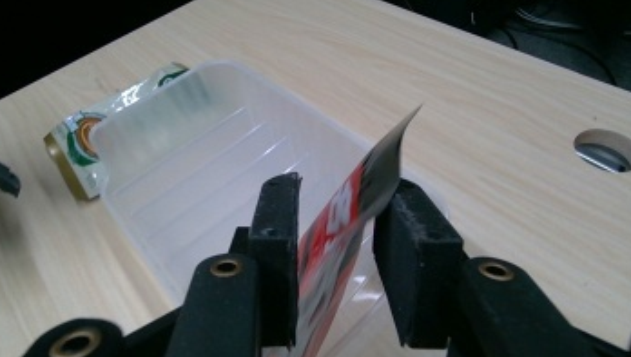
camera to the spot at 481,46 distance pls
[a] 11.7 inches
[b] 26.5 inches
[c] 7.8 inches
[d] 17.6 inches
[d]
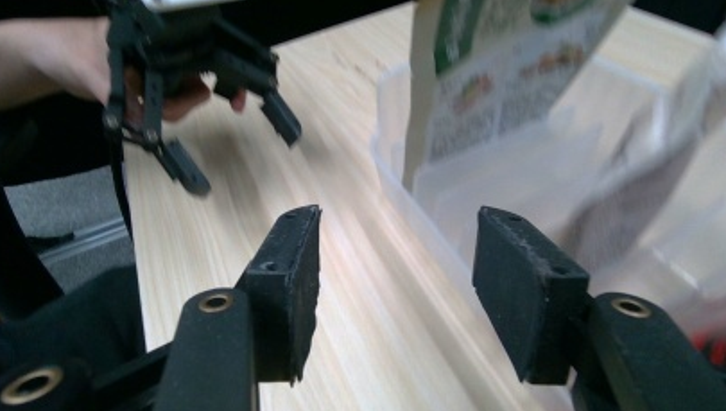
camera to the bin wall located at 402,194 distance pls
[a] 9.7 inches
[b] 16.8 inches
[a]
